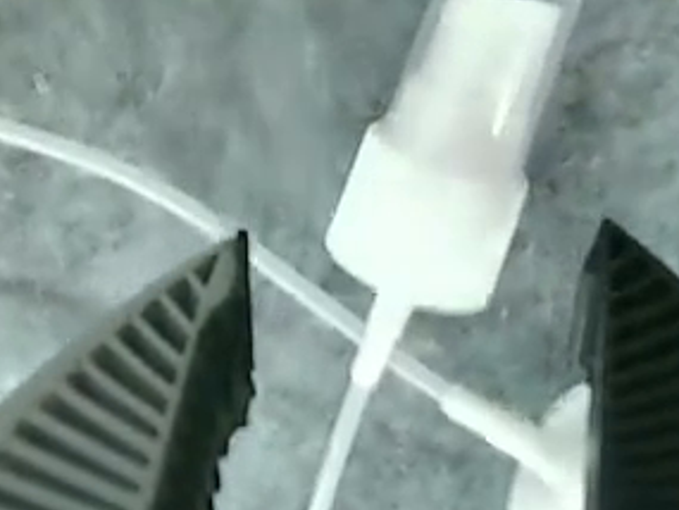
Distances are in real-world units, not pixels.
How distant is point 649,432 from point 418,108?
0.195ft

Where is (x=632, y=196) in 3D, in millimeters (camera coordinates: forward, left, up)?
(151, -41, 8)

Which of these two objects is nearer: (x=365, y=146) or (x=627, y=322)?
(x=627, y=322)

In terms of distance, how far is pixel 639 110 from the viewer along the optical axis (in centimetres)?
14.6

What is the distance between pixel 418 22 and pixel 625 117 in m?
0.032

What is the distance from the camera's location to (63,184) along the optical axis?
16.3cm

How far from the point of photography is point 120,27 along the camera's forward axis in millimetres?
153

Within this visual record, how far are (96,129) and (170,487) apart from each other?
0.075 metres

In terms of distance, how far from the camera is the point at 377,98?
0.494 feet

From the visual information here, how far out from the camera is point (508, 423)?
16.4 cm

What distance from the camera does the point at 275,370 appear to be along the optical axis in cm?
16.8

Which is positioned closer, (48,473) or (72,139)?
(48,473)

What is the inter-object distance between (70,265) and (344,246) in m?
0.045

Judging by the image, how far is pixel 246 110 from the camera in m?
0.154

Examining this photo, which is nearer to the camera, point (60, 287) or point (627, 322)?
point (627, 322)

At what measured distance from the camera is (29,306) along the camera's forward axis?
0.171m

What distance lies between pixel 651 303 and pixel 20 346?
103 millimetres

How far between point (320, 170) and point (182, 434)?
61 mm

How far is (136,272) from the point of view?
0.545 ft

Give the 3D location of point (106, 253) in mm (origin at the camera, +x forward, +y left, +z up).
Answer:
(166, 36, 0)

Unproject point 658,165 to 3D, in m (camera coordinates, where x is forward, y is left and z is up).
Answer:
(0.148, -0.045, 0.012)
